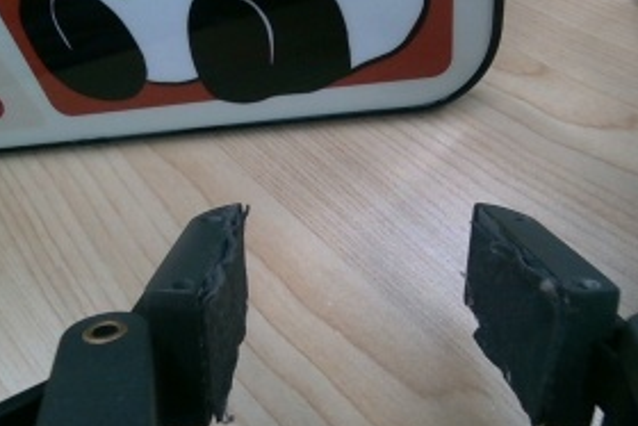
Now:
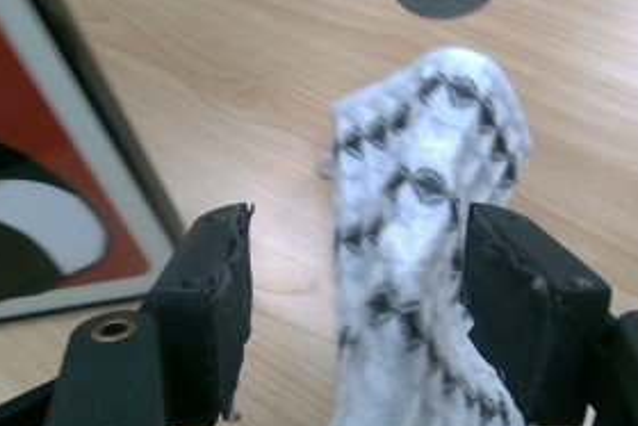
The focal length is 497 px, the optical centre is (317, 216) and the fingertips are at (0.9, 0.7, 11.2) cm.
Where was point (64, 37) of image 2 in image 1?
out of view
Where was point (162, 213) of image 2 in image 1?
out of view
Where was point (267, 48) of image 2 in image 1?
out of view
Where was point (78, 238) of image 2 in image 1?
[393, 12]
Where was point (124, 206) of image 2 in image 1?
out of view
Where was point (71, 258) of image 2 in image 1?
[370, 42]
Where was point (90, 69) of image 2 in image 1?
out of view
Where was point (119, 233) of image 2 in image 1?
[441, 9]
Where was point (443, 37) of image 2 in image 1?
out of view
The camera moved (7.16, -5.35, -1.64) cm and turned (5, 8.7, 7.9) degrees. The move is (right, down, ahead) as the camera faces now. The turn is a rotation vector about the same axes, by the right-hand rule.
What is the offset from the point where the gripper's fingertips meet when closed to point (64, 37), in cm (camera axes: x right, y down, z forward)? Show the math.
In image 1: out of view, so can't triangulate
Estimated depth ≈ 12.3 cm
Right of the camera = (x − centre x) × depth / focal length = (64 − 317) × 12.3 / 497 = -6.3 cm
Down from the camera = (y − centre y) × depth / focal length = (37 − 216) × 12.3 / 497 = -4.4 cm
Offset = (right, down, depth) − fingertips = (-6.3, -4.4, 12.3) − (0.9, 0.7, 11.2) = (-7.2, -5.1, 1.1) cm
If I closed now, would that point be between the fingertips? no
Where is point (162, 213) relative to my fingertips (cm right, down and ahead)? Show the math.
In image 1: out of view, so can't triangulate
Estimated depth ≈ 16.3 cm
Right of the camera = (x − centre x) × depth / focal length = (162 − 317) × 16.3 / 497 = -5.1 cm
Down from the camera = (y − centre y) × depth / focal length = (213 − 216) × 16.3 / 497 = -0.1 cm
Offset = (right, down, depth) − fingertips = (-5.1, -0.1, 16.3) − (0.9, 0.7, 11.2) = (-6.0, -0.8, 5.1) cm
If I closed now, would that point be between the fingertips? no
